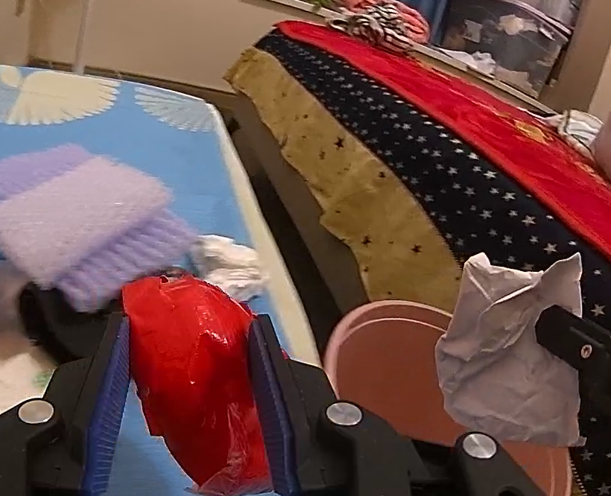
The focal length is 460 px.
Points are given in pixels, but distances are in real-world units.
### Estimate the distance that separates the point at x=402, y=171 and the point at x=128, y=278. Answer in a sentence.
In the real scene, the point at x=402, y=171 and the point at x=128, y=278 are separated by 46 centimeters, point to point.

### Could you check which is nearer to the camera, the point at x=558, y=93 or the point at x=128, y=278? Answer in a sentence.
Between the point at x=558, y=93 and the point at x=128, y=278, the one more in the foreground is the point at x=128, y=278.

### Measure the straight-line distance from the point at x=394, y=341 to the point at x=299, y=138. Answer in a sentence.
The actual distance between the point at x=394, y=341 and the point at x=299, y=138 is close to 56 centimeters.

### Need the farther of the point at x=394, y=341 and the point at x=314, y=442 from the camera. Answer in a sentence.
From the camera's viewpoint, the farther of the point at x=394, y=341 and the point at x=314, y=442 is the point at x=394, y=341.

### In this picture, how far from the camera is the point at x=299, y=138? Tell me briefly.
The point at x=299, y=138 sits 88 centimeters from the camera.

### As seen in the photo, which lies farther from the camera: the point at x=402, y=171 or the point at x=239, y=113? Answer in a sentence.
Of the point at x=402, y=171 and the point at x=239, y=113, the more remote from the camera is the point at x=239, y=113.

### Length of the straight line joining the point at x=239, y=113 and the point at x=558, y=93? Answer in a sentence.
From the point at x=239, y=113 to the point at x=558, y=93 it is 204 centimeters.

